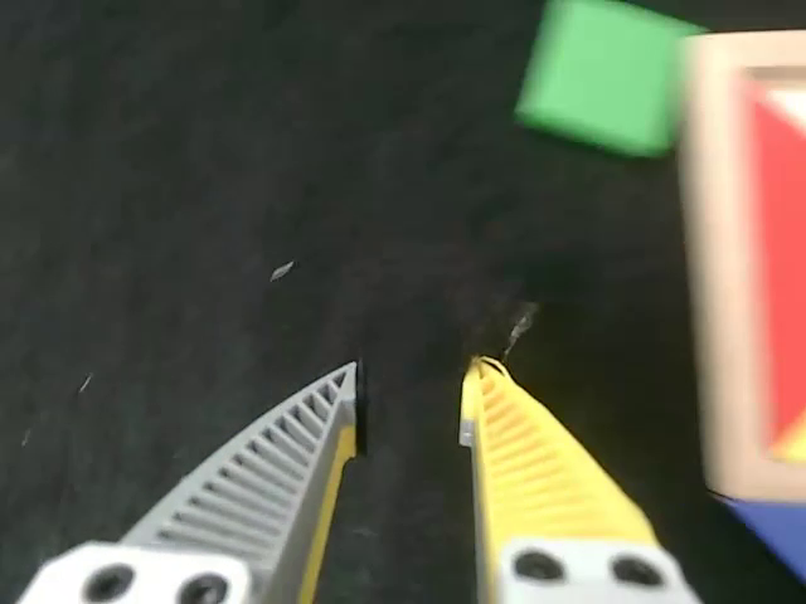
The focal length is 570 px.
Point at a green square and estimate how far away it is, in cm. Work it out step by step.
Pixel: (598, 76)
Edge pixels: (532, 52), (677, 93)
Size in pixels = √((677 − 532)² + (93 − 52)²) = 151 px
True size ≈ 4.0 cm
Depth = focal length × true size / size in pixels = 570 × 4.0 / 151 = 15.1 cm
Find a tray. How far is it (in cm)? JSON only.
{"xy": [717, 252], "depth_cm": 15.0}
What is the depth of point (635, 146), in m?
0.15
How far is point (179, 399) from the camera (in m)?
0.16
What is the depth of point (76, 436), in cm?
16.6
